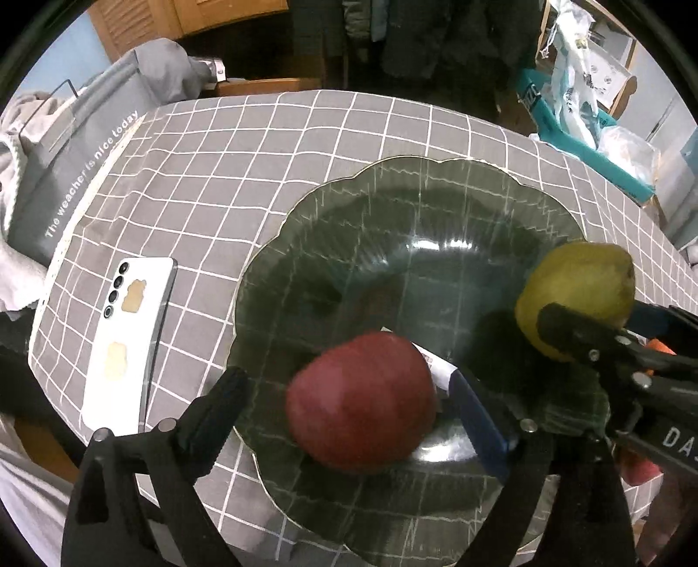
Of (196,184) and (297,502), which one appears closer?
(297,502)

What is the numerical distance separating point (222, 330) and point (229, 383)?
97 mm

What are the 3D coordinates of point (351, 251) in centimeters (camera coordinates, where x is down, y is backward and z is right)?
(-2.8, -17.3, 0.3)

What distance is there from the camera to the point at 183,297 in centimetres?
18.4

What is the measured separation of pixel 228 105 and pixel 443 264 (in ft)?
0.962

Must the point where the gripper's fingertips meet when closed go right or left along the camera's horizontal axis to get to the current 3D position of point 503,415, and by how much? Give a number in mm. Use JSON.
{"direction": "right", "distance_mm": 51}

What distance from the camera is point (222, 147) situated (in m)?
0.228

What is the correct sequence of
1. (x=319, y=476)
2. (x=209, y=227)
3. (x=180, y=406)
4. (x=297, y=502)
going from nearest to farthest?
(x=297, y=502)
(x=319, y=476)
(x=180, y=406)
(x=209, y=227)

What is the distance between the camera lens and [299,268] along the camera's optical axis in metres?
0.169

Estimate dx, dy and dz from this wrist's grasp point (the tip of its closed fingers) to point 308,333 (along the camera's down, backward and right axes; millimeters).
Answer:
(-10, -36, -24)

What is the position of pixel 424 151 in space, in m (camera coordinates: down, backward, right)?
(-0.129, -0.210, 0.070)

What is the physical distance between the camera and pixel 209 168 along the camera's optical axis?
0.732 feet

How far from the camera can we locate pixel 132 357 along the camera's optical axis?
0.492ft

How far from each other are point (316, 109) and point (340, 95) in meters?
0.033

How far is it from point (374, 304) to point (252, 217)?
0.410 feet

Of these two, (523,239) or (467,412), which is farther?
(523,239)

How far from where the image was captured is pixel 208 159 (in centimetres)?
22.6

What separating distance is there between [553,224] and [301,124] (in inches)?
9.38

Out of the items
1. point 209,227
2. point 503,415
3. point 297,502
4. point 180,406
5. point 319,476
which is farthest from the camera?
point 209,227

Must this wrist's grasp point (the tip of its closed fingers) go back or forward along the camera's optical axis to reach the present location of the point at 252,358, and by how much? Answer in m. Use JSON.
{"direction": "forward", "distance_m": 0.022}

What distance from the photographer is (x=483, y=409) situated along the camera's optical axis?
0.075 metres

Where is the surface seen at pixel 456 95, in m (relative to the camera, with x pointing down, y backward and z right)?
(-0.584, -0.576, 0.319)

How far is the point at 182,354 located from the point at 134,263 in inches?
4.10

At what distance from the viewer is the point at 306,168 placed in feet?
0.709

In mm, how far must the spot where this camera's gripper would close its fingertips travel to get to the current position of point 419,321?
64

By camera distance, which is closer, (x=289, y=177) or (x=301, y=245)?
(x=301, y=245)

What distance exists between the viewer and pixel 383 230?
17.1 centimetres
